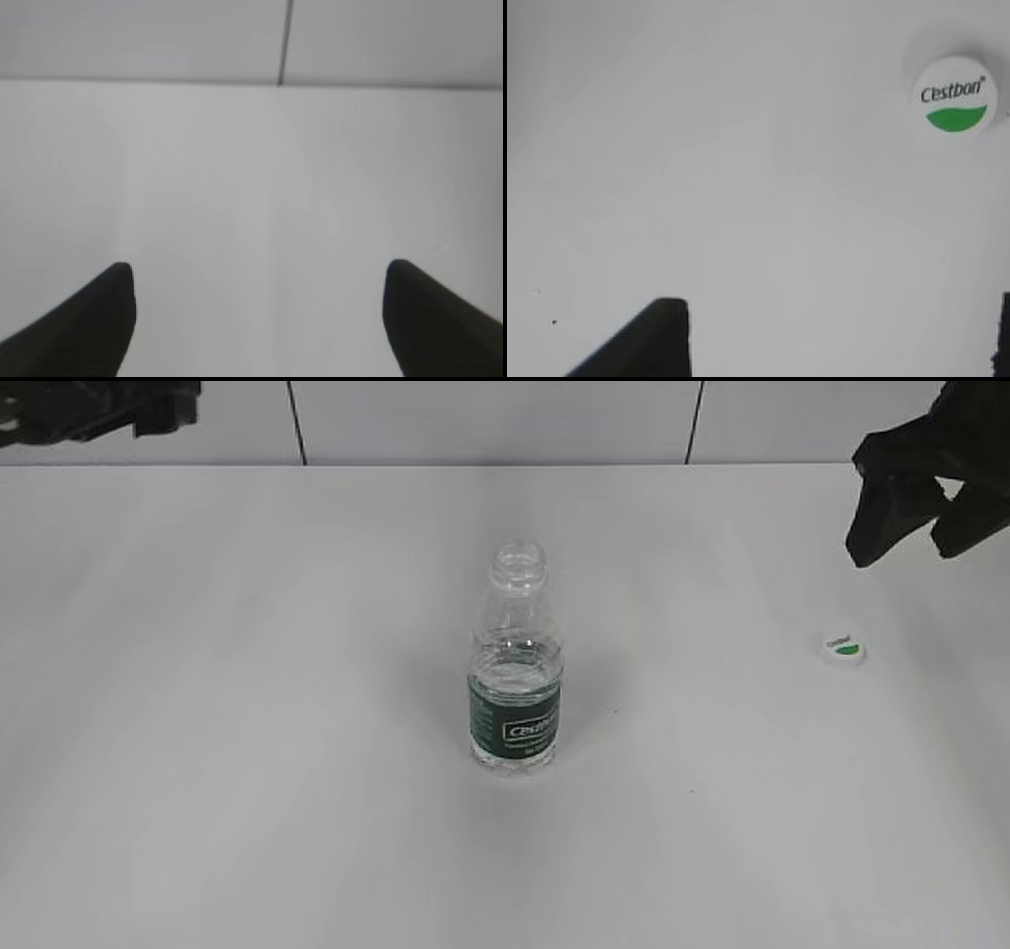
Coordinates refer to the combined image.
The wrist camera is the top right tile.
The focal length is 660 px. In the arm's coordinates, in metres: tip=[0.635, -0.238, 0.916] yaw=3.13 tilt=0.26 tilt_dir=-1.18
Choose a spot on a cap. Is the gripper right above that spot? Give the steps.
Cap: at (954, 92)
Where the gripper would land: (874, 212)
Offset right in the image ≈ 0.026 m
Offset up in the image ≈ 0.044 m
Image right, in the arm's axes = (cos(yaw), sin(yaw)) = (cos(3.13), sin(3.13)) = (-1.000, 0.012)
Image up, in the arm's axes = (-sin(yaw), cos(yaw)) = (-0.012, -1.000)
Move = offset right * image right + offset up * image up = 0.026 * (-1.000, 0.012) + 0.044 * (-0.012, -1.000) = (-0.027, -0.044) m
New position = tip + move = (0.635, -0.238) + (-0.027, -0.044) = (0.608, -0.282) m
Distance to move = sqrt((-0.027)^2 + (-0.044)^2) = 0.052 m
Lined up (within 0.02 m)? 0.052 >= 0.02, so no
